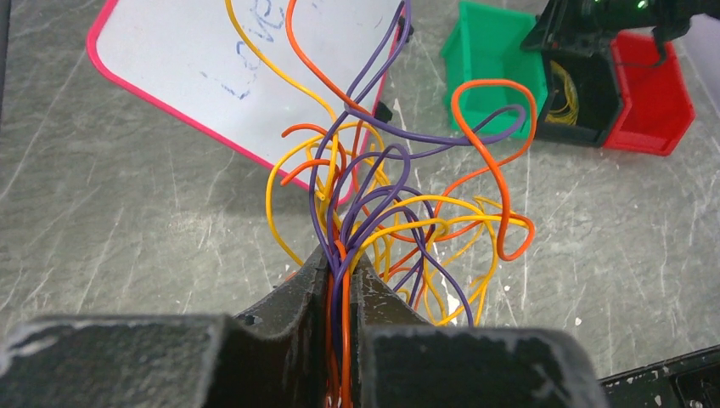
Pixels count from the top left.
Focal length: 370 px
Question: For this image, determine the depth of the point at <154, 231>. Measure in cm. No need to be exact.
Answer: 43 centimetres.

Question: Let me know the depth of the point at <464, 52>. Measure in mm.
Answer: 493 millimetres.

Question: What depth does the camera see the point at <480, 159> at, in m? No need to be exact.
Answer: 0.54 metres.

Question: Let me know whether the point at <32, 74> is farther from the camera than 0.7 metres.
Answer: No.

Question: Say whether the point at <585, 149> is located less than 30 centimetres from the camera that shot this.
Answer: No.

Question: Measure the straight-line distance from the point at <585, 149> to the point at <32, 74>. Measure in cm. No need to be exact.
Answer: 79 centimetres.

